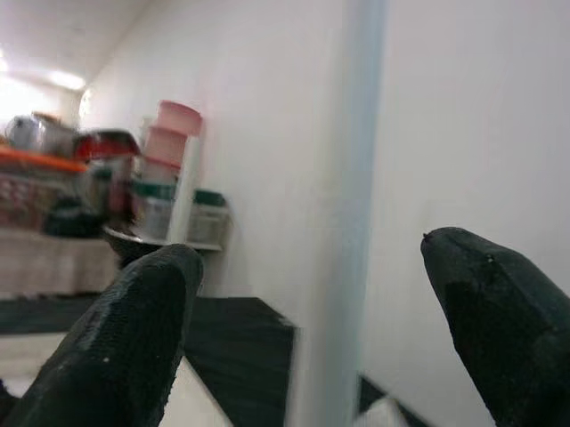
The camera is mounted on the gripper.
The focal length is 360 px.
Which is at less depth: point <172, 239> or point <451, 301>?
point <451, 301>
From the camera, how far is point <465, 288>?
7.7 centimetres
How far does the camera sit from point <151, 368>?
6.6 centimetres
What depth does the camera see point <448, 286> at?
8.3 centimetres
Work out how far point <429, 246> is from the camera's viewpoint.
9.5 centimetres
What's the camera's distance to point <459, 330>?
8.0 centimetres
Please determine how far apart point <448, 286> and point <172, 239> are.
70.6 centimetres
